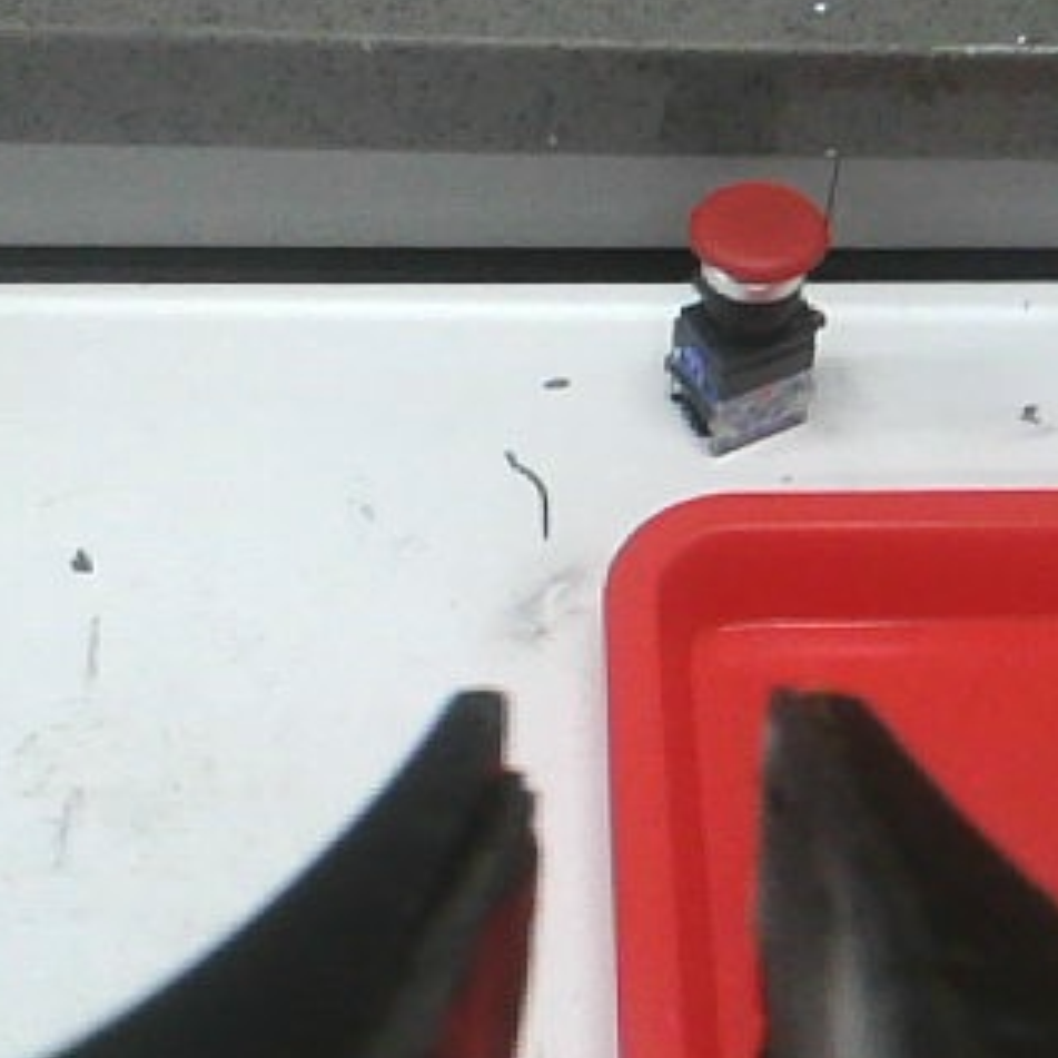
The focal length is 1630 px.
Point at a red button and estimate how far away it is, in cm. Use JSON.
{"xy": [755, 231], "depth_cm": 44.2}
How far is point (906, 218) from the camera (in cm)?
53.2
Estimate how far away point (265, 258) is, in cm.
53.5
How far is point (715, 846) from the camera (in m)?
0.396
